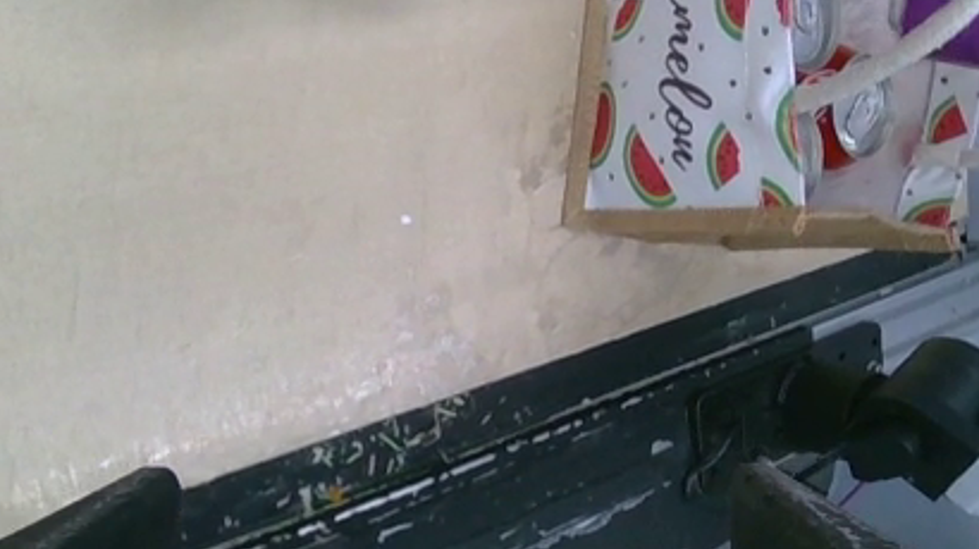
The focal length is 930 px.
[request] How far must the end effector move forward until its tips are level with the red-tabbed can seen at (x=856, y=127)?
[reply] That'd be 31.8 centimeters.
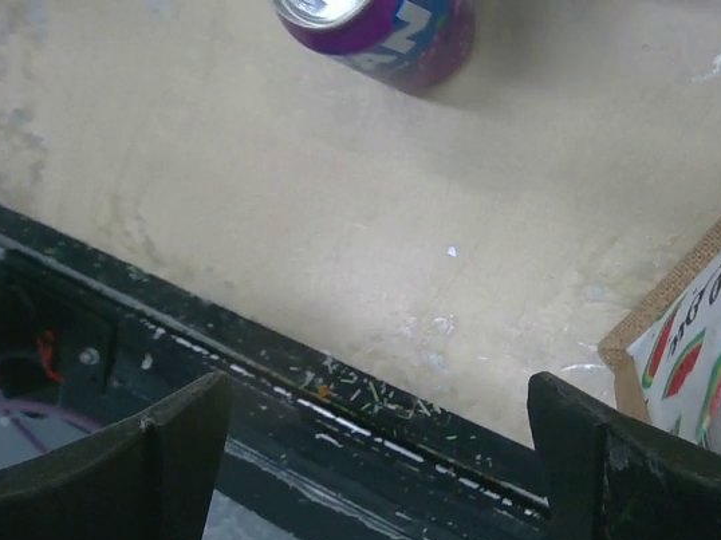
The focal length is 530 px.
[request] How far must the end effector move forward until its tips are level with the purple can seen at (x=410, y=46)?
[reply] That'd be 14.8 centimeters.
